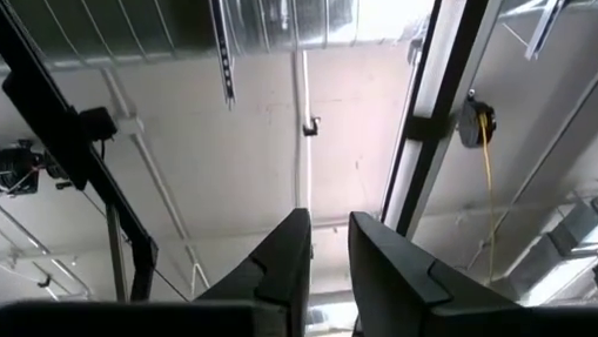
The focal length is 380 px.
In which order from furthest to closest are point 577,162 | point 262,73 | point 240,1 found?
point 577,162 → point 262,73 → point 240,1

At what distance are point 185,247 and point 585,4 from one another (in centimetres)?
211.3

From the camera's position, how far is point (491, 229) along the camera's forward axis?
2.574m

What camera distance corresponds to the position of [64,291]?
90.70 inches

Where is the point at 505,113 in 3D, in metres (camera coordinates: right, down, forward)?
(1.017, -0.272, 1.870)

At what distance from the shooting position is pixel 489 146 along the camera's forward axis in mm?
2017

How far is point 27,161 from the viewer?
1.621 m

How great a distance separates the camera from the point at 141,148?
1.654 metres

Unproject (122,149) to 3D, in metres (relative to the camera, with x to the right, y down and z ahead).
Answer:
(-0.775, -0.083, 1.661)

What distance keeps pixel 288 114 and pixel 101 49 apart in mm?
762

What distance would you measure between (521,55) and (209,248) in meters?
1.867

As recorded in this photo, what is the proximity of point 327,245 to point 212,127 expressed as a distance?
1.130m

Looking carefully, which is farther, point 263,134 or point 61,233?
point 61,233

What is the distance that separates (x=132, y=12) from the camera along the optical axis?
101.8cm

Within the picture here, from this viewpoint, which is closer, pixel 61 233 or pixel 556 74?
pixel 556 74

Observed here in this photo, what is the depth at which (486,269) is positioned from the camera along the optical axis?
116.13 inches

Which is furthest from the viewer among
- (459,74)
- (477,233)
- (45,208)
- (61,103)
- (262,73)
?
(477,233)

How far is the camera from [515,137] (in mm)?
1996

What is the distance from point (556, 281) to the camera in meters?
2.764

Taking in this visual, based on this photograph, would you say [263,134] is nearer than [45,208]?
Yes

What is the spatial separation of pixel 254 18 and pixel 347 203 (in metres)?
1.227

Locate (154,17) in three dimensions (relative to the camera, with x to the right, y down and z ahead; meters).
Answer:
(-0.400, -0.419, 1.037)

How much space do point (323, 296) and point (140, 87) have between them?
201.6 centimetres
